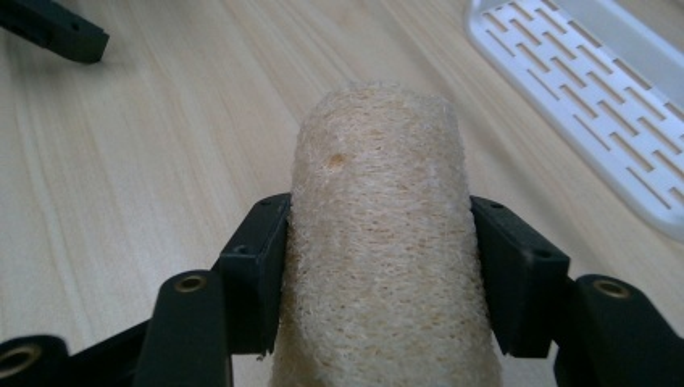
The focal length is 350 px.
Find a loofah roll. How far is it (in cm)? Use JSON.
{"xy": [386, 326], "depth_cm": 5.4}
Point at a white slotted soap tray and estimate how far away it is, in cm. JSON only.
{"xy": [589, 65], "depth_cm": 17.6}
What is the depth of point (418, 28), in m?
0.188
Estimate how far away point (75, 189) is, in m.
0.146
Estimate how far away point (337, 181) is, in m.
0.067
